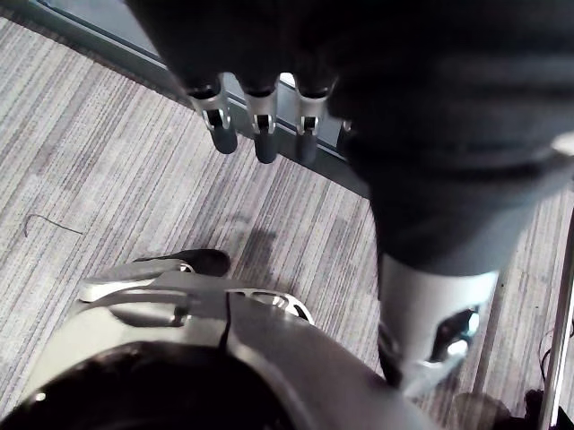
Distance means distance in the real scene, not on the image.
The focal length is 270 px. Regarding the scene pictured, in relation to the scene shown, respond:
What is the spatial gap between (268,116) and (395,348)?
0.137 meters

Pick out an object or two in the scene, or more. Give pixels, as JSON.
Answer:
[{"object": "grey carpet floor", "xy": [107, 180]}]

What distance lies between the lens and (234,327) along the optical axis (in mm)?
90

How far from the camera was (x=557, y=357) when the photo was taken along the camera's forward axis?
289 millimetres

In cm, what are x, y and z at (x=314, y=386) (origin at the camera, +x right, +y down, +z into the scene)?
(0.5, 4.3, 7.2)

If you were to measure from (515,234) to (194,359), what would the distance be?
3.41 inches

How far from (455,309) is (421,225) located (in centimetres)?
2.5

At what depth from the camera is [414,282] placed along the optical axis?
67 millimetres

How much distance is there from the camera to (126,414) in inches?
2.44

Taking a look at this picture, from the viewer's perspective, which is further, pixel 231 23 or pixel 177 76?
pixel 177 76

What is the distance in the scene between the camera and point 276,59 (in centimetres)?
8.3

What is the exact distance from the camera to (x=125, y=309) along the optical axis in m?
0.092

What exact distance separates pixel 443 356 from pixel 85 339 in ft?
0.338

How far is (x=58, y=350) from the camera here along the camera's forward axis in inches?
3.06

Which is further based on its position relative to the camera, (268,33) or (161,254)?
(161,254)

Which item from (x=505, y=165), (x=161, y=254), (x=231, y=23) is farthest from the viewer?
(x=161, y=254)

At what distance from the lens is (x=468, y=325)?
7.1cm

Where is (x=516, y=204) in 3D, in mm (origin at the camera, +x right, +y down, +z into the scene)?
(44, -4, 54)
